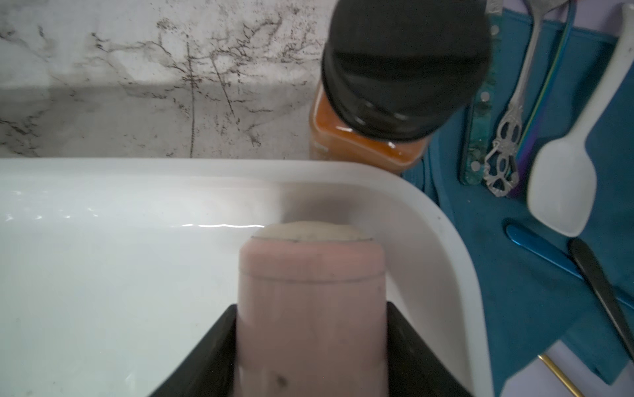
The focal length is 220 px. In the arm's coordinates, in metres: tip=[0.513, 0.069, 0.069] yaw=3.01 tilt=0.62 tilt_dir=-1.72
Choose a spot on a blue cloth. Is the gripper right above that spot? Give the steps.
Blue cloth: pixel (542, 306)
Going straight down, the gripper lands at: (308, 289)
Offset right in the image ≈ 0.144 m
Offset up in the image ≈ -0.006 m
Image right, in the arm's axes = (cos(yaw), sin(yaw)) = (cos(3.01), sin(3.01)) = (-0.991, 0.131)
Image up, in the arm's axes = (-sin(yaw), cos(yaw)) = (-0.131, -0.991)
Move = offset right * image right + offset up * image up = 0.144 * (-0.991, 0.131) + (-0.006) * (-0.131, -0.991) = (-0.142, 0.025) m
New position = tip + move = (0.513, 0.069) + (-0.142, 0.025) = (0.371, 0.094) m
Distance to move = sqrt((-0.142)^2 + 0.025^2) = 0.144 m
Lined up (within 0.02 m)? 0.144 >= 0.02, so no
